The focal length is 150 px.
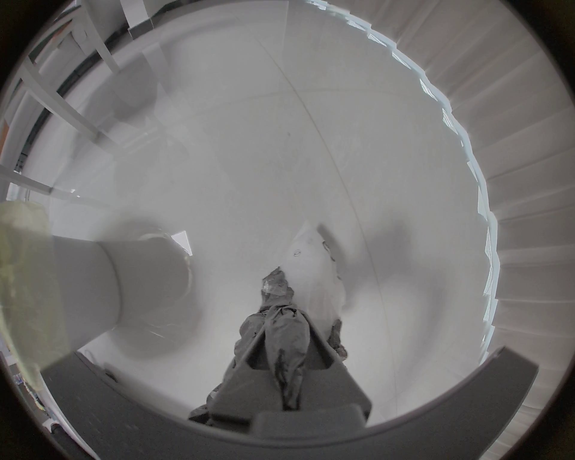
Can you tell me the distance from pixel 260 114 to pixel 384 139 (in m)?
0.265

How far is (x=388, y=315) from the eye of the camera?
24.5cm

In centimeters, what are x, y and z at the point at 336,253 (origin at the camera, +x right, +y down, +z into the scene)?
(7.7, 3.7, 23.9)

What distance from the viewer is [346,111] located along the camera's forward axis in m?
0.270

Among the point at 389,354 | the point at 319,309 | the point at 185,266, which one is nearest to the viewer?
the point at 319,309

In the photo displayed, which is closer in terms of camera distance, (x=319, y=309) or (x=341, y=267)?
(x=319, y=309)

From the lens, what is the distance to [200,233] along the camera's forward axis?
21.4 centimetres

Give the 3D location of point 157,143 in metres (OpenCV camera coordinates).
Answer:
(-0.243, -0.163, 0.213)

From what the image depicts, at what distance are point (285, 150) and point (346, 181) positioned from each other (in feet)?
0.383

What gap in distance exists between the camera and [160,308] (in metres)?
0.194

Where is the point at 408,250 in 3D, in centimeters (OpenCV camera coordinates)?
(24.0, 3.9, 26.1)

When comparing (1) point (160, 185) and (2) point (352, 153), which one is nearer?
(1) point (160, 185)

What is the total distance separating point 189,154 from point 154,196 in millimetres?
91

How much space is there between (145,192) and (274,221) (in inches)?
9.05

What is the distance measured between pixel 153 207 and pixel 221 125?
18.2cm

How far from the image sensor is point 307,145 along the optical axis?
0.248 m

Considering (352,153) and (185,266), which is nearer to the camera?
(185,266)

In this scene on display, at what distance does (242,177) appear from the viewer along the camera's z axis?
0.229m

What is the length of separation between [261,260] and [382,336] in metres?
0.280

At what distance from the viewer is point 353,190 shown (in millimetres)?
253

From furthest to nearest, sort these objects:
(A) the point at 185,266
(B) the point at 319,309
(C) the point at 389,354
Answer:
1. (C) the point at 389,354
2. (A) the point at 185,266
3. (B) the point at 319,309

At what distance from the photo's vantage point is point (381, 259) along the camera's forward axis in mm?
250

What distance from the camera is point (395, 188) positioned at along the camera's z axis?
268 mm
